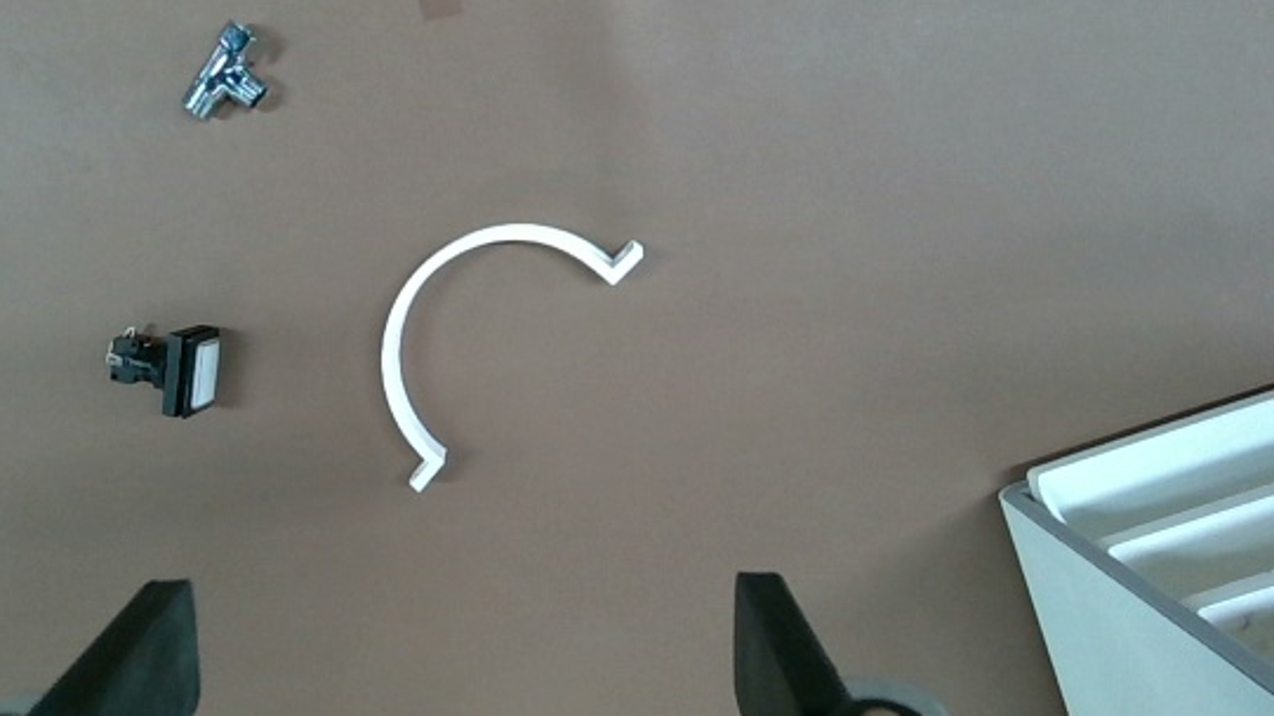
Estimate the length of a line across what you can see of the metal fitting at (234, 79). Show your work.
True size ≈ 3.7 cm
Endpoints: (206, 64), (263, 96)
Apparent size = sqrt((263 - 206)^2 + (96 - 64)^2) = 65 px
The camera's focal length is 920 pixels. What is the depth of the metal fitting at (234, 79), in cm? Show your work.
Distance from the camera = focal length * true size / apparent size = 920 * 3.7 / 65 = 52.4 cm
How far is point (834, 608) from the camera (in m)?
0.58
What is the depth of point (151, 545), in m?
0.57
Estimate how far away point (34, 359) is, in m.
0.56
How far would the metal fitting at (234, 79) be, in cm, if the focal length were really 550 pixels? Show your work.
Distance from the camera = focal length * true size / apparent size = 550 * 3.7 / 65 = 31.3 cm
